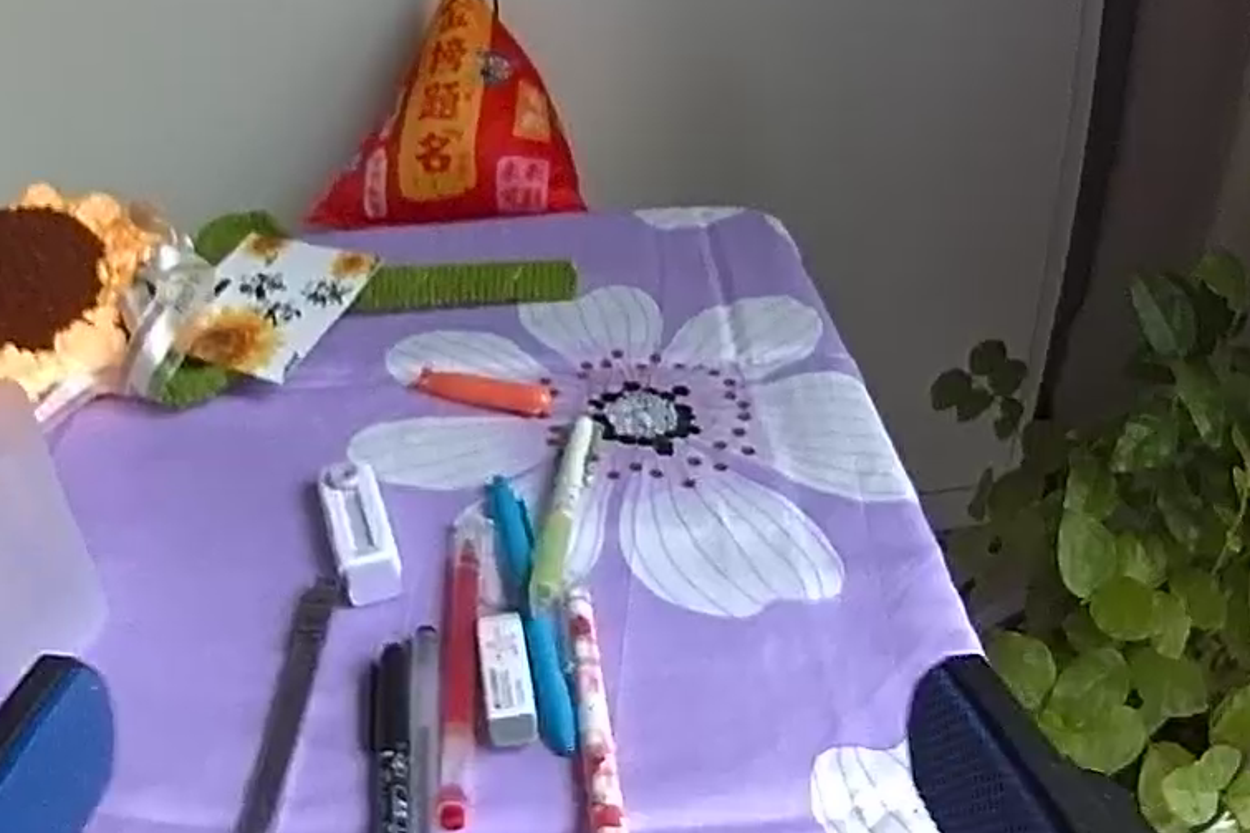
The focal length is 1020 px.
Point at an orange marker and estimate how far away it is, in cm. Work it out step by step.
Location: (525, 398)
Opposite edges: (411, 383), (554, 401)
Size in the image = √((554 − 411)² + (401 − 383)²) = 144 px
Physical size ≈ 7.2 cm
Depth = focal length × physical size ÷ size in the image = 1020 × 7.2 ÷ 144 = 51.0 cm
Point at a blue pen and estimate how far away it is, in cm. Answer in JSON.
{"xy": [507, 517], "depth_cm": 41.0}
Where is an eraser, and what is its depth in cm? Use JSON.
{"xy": [499, 636], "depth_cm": 35.3}
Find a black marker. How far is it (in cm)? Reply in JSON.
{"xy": [388, 689], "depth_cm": 33.6}
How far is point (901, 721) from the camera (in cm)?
31.3
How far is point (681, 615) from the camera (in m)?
0.367
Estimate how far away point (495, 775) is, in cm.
31.2
